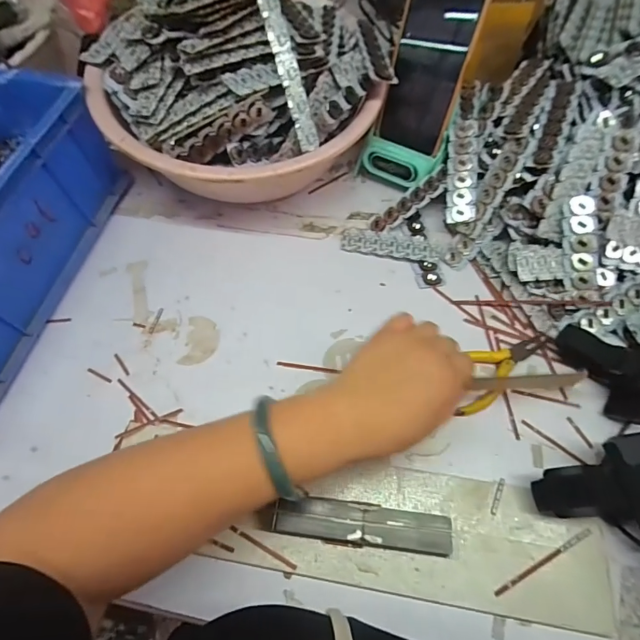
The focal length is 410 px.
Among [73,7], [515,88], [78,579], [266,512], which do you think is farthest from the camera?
[73,7]

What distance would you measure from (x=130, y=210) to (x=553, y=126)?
0.488 meters

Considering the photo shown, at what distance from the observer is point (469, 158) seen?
1.457ft

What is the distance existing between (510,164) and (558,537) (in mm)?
344

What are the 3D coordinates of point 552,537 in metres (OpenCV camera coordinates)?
(0.179, 0.167, 0.315)

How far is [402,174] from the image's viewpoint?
18.88 inches

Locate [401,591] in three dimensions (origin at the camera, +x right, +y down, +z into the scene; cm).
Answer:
(6.0, 20.1, 30.4)

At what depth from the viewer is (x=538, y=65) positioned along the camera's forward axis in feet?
1.525

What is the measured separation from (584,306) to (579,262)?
0.142 feet

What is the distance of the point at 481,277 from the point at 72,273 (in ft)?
1.493

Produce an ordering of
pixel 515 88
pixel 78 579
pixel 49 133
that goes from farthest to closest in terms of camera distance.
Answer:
pixel 515 88
pixel 49 133
pixel 78 579

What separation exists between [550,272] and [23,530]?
465mm

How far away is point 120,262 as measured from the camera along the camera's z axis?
473 mm

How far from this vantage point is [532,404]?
0.374 metres

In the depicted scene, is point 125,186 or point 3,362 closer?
point 3,362

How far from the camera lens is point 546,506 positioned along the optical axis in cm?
30.9

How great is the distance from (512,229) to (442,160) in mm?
112

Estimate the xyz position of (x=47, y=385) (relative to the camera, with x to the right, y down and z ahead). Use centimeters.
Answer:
(-26.9, 6.5, 40.5)

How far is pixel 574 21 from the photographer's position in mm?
471

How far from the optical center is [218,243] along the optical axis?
47.8 centimetres

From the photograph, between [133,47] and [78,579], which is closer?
[78,579]

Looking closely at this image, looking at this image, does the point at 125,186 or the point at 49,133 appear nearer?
the point at 49,133

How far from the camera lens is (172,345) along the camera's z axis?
0.421 metres
